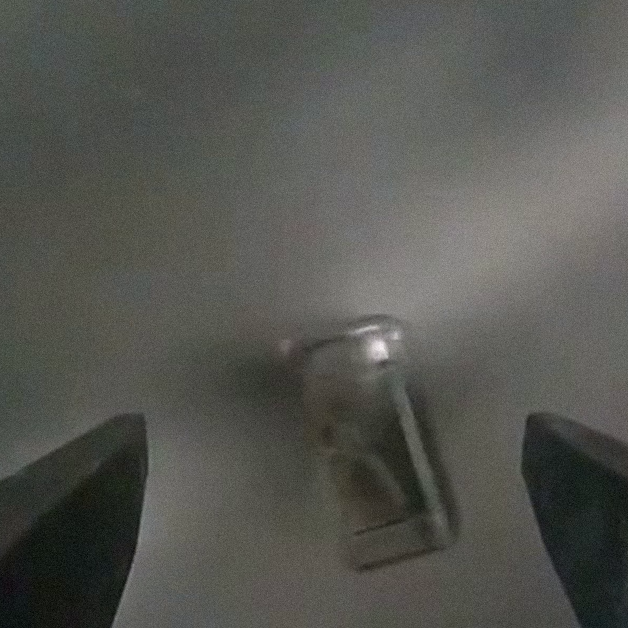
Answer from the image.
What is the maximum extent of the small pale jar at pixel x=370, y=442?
3.4in
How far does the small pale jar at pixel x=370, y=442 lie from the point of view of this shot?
9.7in
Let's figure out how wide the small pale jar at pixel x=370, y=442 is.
1.6in
